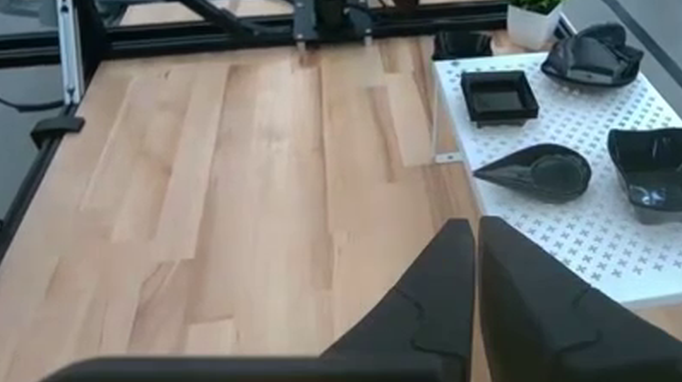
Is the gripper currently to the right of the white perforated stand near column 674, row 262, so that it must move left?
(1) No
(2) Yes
(1)
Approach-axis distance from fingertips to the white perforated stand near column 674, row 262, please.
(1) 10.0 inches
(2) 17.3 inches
(1)
